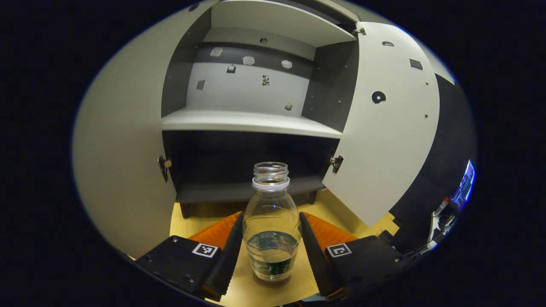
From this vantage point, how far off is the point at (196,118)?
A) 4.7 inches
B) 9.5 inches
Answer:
B
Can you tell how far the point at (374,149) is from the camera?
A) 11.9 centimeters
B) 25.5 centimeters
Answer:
B
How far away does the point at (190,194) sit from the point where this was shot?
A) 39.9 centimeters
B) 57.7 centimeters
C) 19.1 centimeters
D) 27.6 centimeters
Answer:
D
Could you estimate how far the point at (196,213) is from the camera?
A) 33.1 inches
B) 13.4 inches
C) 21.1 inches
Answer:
B
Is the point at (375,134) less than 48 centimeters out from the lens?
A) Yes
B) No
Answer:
A
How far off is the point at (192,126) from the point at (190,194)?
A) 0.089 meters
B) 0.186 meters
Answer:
B
